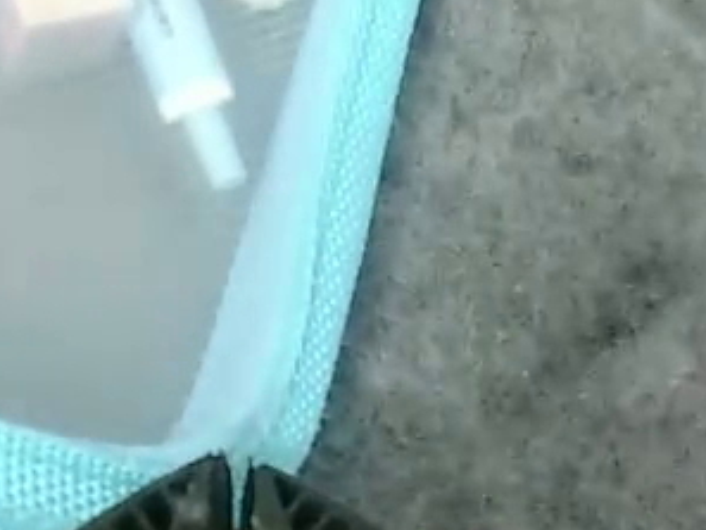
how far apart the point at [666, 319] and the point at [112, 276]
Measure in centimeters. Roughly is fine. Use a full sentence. The point at [666, 319] and the point at [112, 276] are 9 cm apart.
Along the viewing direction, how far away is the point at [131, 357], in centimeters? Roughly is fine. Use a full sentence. The range from the camera to the point at [131, 357] is 14 cm.
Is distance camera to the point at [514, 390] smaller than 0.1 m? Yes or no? no
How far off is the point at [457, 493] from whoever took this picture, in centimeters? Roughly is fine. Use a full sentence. The camera is separated from the point at [457, 493] by 16 cm.
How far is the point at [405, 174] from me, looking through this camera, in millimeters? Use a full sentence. Along the camera's viewing axis, the point at [405, 174] is 166 mm out.
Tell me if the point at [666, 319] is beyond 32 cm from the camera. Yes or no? no
